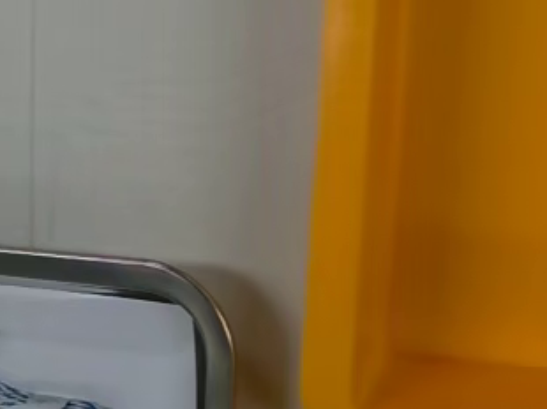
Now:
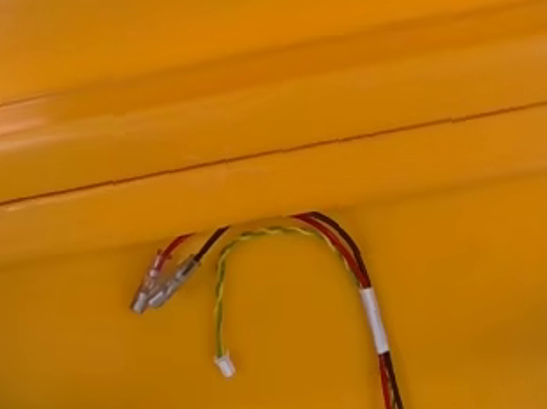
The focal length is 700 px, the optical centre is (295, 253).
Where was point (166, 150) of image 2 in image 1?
out of view
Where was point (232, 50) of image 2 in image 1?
out of view
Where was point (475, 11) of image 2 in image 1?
out of view
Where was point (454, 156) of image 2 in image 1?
out of view
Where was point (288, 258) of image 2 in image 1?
out of view
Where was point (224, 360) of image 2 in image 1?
out of view
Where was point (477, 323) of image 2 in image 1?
out of view
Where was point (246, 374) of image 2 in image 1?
out of view
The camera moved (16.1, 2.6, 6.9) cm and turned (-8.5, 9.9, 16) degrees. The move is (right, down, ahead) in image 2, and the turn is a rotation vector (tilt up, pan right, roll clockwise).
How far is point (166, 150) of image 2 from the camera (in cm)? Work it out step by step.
Same point in image 1: out of view, so can't triangulate
Depth: about 15.8 cm
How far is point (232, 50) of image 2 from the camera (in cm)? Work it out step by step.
Same point in image 1: out of view, so can't triangulate
Depth: about 21.1 cm
